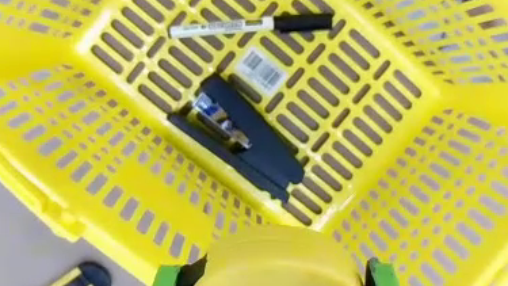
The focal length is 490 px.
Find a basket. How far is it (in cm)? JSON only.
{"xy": [446, 118], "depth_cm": 39.7}
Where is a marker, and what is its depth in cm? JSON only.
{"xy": [306, 21], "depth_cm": 39.2}
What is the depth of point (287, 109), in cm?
42.2
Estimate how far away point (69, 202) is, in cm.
23.7
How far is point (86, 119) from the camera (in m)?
0.324
